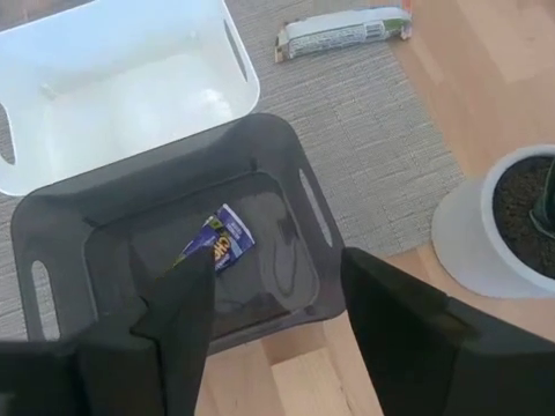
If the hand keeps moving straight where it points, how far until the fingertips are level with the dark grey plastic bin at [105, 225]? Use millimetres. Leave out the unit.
186

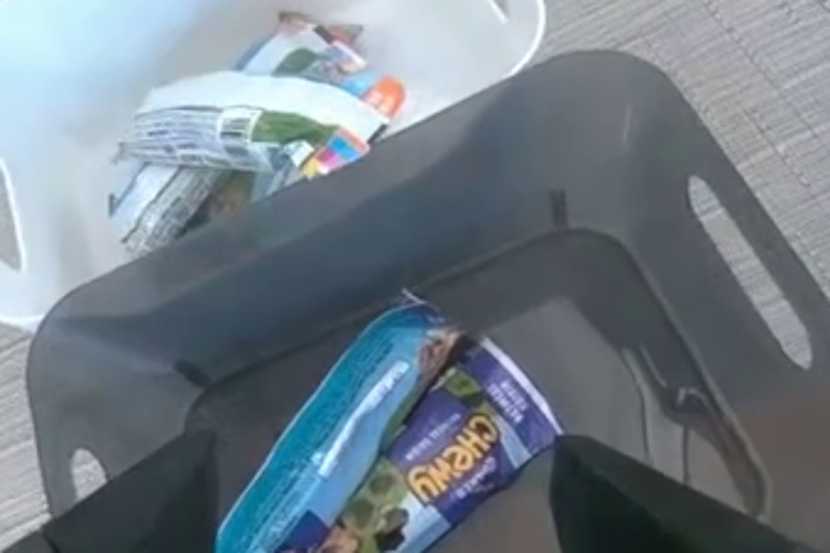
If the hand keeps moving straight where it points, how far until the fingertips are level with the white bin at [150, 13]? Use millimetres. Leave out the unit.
265

